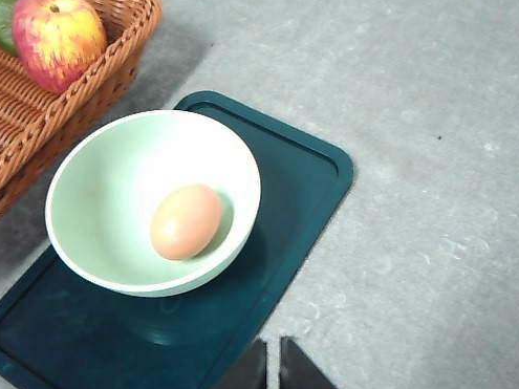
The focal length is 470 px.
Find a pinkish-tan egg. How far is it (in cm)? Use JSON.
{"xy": [186, 221], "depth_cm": 30.7}
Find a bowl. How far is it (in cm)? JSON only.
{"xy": [116, 178], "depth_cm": 34.1}
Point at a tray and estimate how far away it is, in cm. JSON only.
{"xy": [284, 200], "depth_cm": 36.4}
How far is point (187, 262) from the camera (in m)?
0.332
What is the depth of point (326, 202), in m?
0.359
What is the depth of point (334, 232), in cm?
35.3
